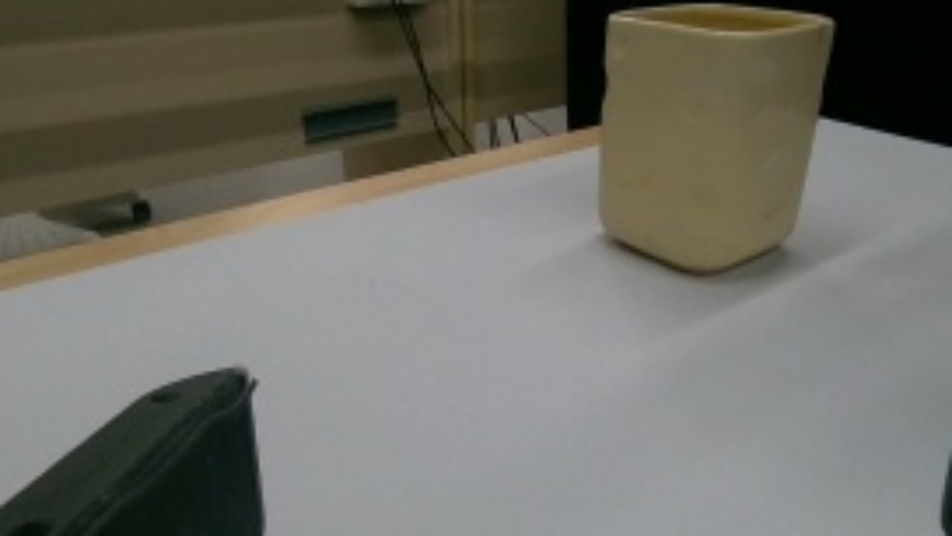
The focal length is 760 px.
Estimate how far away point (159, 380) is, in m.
0.284
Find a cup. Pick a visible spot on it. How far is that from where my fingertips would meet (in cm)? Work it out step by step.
Where the fingertips would meet: at (583, 404), depth: about 11.4 cm
Cup: at (715, 64), depth: about 31.0 cm
Ahead = object depth - fingertip depth = 31.0 - 11.4 = 19.6 cm
Right of the fingertips: about 7.1 cm
Down from the fingertips: about -12.6 cm
Straight-line distance = sqrt(ahead^2 + right^2 + down^2) = sqrt(19.6^2 + 7.1^2 + (-12.6)^2) = 24.4 cm
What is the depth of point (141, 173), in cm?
134.8
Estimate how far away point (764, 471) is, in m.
0.241
